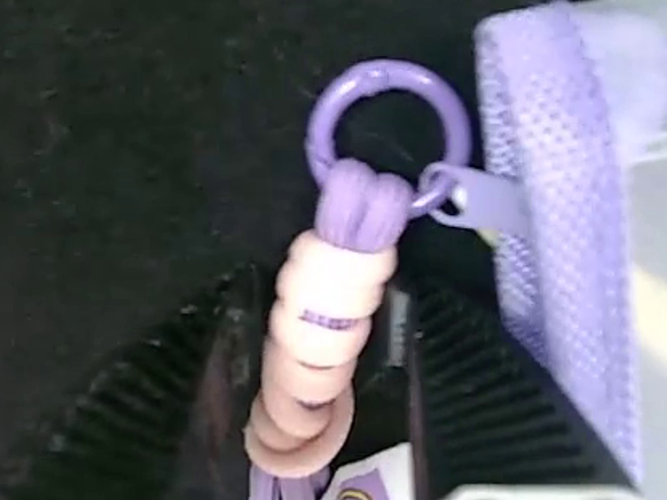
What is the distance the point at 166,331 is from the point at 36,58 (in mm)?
45

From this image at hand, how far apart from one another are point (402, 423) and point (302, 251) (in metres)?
0.046

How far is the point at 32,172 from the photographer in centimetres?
11.4

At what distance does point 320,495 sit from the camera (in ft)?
0.477

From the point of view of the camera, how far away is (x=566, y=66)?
0.091 meters

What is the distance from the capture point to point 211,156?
0.112 metres

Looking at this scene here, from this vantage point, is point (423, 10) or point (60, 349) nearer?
point (423, 10)

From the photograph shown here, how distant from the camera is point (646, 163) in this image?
4.40 inches

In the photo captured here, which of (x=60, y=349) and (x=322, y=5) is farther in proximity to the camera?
(x=60, y=349)

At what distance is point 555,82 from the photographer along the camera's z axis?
9.1cm

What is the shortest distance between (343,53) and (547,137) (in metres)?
0.032

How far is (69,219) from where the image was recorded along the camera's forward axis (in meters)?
0.118

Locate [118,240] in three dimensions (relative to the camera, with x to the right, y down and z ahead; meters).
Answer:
(-0.036, -0.002, 0.120)

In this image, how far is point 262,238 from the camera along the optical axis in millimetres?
120

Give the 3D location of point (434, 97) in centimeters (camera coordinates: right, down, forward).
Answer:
(1.5, -2.2, 10.6)

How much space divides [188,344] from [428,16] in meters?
0.058

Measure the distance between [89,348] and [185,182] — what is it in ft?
0.126

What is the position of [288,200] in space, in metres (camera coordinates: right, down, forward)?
(-0.007, -0.008, 0.116)

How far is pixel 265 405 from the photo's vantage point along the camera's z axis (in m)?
0.123

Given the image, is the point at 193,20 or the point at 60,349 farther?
the point at 60,349

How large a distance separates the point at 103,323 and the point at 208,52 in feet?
0.175
